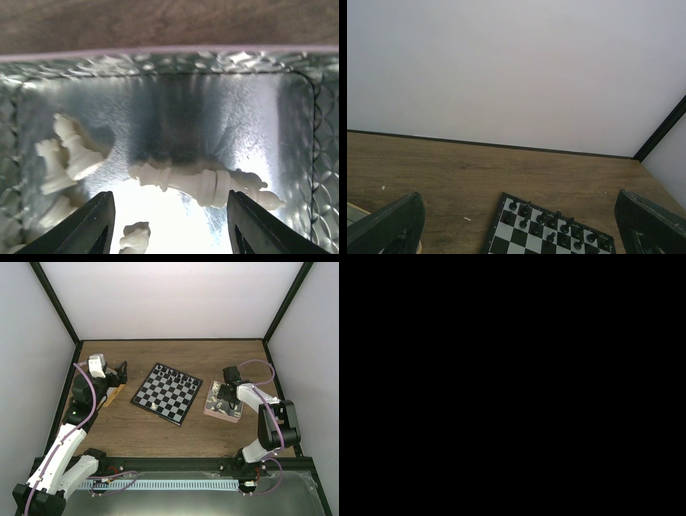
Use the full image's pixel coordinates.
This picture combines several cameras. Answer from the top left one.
Distance of the tray at (157, 63) from the lens? No need to be exact. Roughly 95 millimeters.
Distance of the spot at pixel (118, 47) from the lens? No need to be exact. Roughly 125 millimeters.
Distance of the spot at pixel (177, 164) from the lens? No need to be exact. Roughly 124 millimeters.
Distance of the spot at pixel (72, 145) from the lens? No need to be exact. Roughly 114 millimeters.
Distance of the spot at pixel (173, 139) from the lens? No need to be exact. Roughly 124 millimeters.
Distance of the spot at pixel (140, 233) from the lens? No need to be exact. Roughly 123 millimeters.
Estimate how far from the lens the spot at pixel (251, 7) is. No need to be exact. 121 millimeters from the camera.
